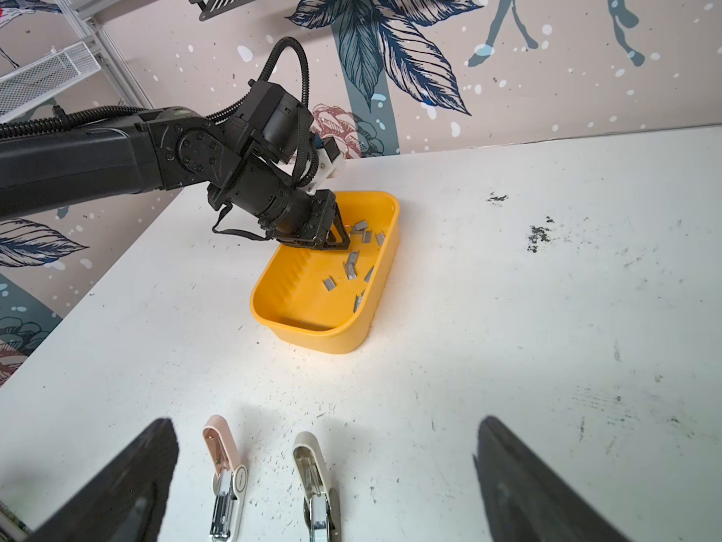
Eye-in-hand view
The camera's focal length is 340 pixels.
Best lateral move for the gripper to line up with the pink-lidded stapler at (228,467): left.
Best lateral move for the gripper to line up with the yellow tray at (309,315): left.
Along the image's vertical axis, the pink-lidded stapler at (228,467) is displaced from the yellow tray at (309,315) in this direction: down.
